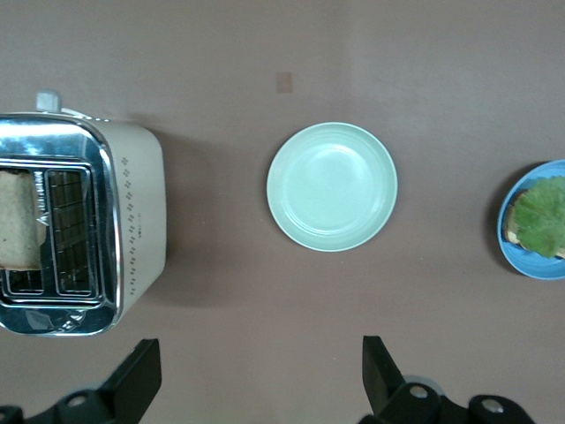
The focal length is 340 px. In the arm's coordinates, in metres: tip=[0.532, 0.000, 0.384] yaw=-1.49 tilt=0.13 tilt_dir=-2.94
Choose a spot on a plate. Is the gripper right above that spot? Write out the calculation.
Plate: at (332, 181)
Going straight down, the gripper lands at: (274, 203)
Error right in the picture ≈ 0.091 m
Error up in the picture ≈ 0.031 m
Picture right, in the arm's axes = (cos(yaw), sin(yaw)) = (cos(-1.49), sin(-1.49)) = (0.081, -0.997)
Picture up, in the arm's axes = (-sin(yaw), cos(yaw)) = (0.997, 0.081)
Move = error right × picture right + error up × picture up = 0.091 × (0.081, -0.997) + 0.031 × (0.997, 0.081) = (0.038, -0.088) m
Target = tip + move = (0.532, 0.000) + (0.038, -0.088) = (0.570, -0.088) m
Distance to move = √(0.038² + (-0.088)²) = 0.096 m
Lined up (within 0.02 m)? 0.096 ≥ 0.02, so no
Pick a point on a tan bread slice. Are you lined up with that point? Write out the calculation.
Tan bread slice: at (22, 238)
Going straight down, the gripper lands at: (274, 203)
Error right in the picture ≈ -0.266 m
Error up in the picture ≈ -0.001 m
Picture right, in the arm's axes = (cos(yaw), sin(yaw)) = (cos(-1.49), sin(-1.49)) = (0.081, -0.997)
Picture up, in the arm's axes = (-sin(yaw), cos(yaw)) = (0.997, 0.081)
Move = error right × picture right + error up × picture up = -0.266 × (0.081, -0.997) + (-0.001) × (0.997, 0.081) = (-0.023, 0.265) m
Target = tip + move = (0.532, 0.000) + (-0.023, 0.265) = (0.509, 0.265) m
Distance to move = √((-0.023)² + 0.265²) = 0.266 m
Lined up (within 0.02 m)? 0.266 ≥ 0.02, so no
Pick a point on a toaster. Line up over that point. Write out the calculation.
Toaster: at (93, 172)
Going straight down, the gripper lands at: (274, 203)
Error right in the picture ≈ -0.184 m
Error up in the picture ≈ 0.067 m
Picture right, in the arm's axes = (cos(yaw), sin(yaw)) = (cos(-1.49), sin(-1.49)) = (0.081, -0.997)
Picture up, in the arm's axes = (-sin(yaw), cos(yaw)) = (0.997, 0.081)
Move = error right × picture right + error up × picture up = -0.184 × (0.081, -0.997) + 0.067 × (0.997, 0.081) = (0.052, 0.189) m
Target = tip + move = (0.532, 0.000) + (0.052, 0.189) = (0.584, 0.189) m
Distance to move = √(0.052² + 0.189²) = 0.196 m
Lined up already (within 0.02 m)? 0.196 ≥ 0.02, so no
